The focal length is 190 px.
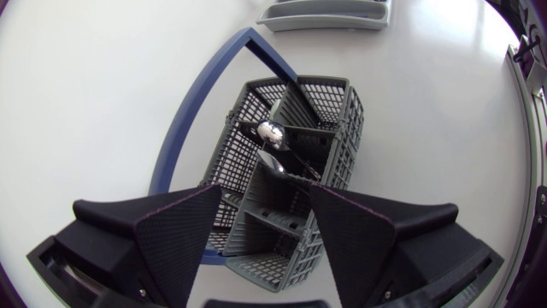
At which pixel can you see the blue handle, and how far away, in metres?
[194, 99], 0.128 metres

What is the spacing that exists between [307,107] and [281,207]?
0.135 meters

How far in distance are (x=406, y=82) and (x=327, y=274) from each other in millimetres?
318

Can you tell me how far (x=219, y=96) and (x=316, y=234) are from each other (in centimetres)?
44.4

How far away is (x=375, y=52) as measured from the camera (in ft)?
0.992

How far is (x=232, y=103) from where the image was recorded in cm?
46.5

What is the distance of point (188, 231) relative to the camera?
6.4 cm

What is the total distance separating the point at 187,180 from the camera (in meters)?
0.446

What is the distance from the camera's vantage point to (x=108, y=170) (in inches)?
17.43

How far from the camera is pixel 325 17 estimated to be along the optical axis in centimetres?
35.3

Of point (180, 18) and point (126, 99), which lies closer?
point (126, 99)

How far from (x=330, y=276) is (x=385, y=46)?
405 mm

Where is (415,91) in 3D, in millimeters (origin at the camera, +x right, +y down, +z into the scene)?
(241, -78, 235)

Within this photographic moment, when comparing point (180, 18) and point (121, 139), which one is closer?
point (121, 139)

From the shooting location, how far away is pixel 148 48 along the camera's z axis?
477mm

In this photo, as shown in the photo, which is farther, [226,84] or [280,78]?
[226,84]

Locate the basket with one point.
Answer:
(333, 98)

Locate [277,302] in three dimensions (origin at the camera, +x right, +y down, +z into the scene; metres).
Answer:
(0.018, 0.250, 0.220)

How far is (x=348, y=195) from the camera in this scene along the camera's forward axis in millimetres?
73
